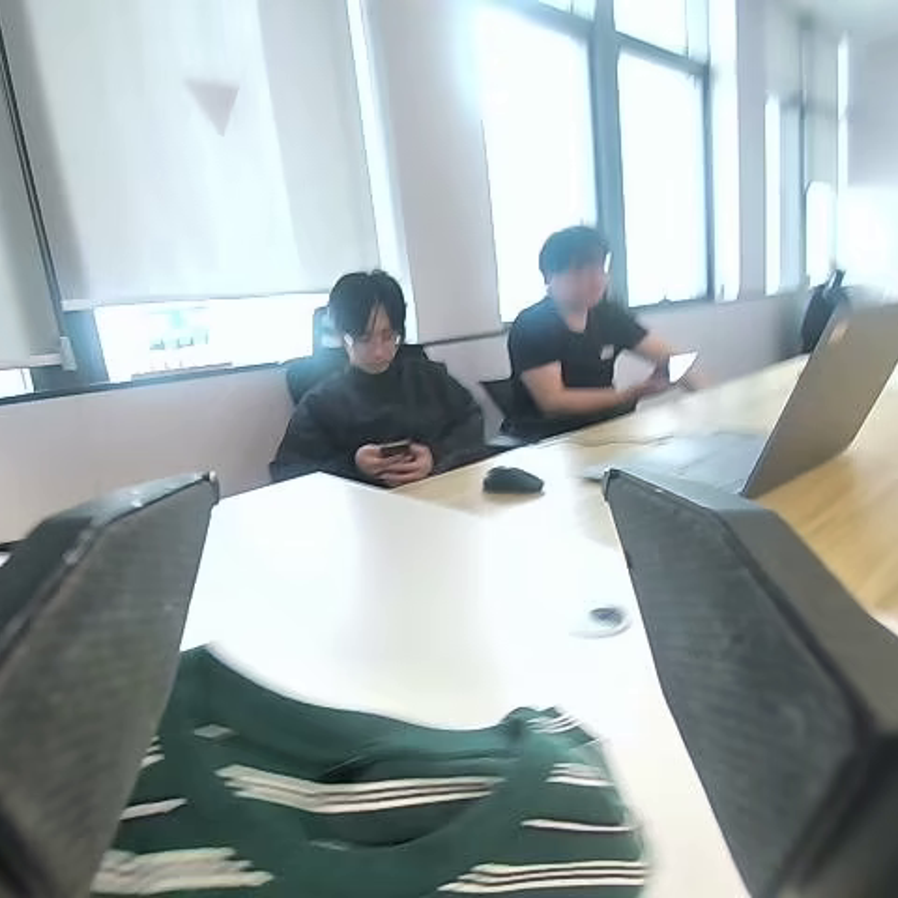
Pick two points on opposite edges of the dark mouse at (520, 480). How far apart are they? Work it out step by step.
True size ≈ 8.4 cm
Opposite edges: (485, 480), (541, 480)
Size in pixels = 541 − 485 = 56 px
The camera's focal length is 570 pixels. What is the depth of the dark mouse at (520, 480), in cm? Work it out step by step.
Distance from the camera = focal length × true size / size in pixels = 570 × 8.4 / 56 = 85.5 cm
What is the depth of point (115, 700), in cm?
6.9
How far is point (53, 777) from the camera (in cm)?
6.1
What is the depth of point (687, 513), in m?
0.075
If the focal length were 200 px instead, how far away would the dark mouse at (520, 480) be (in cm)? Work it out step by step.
Distance from the camera = focal length × true size / size in pixels = 200 × 8.4 / 56 = 30.0 cm
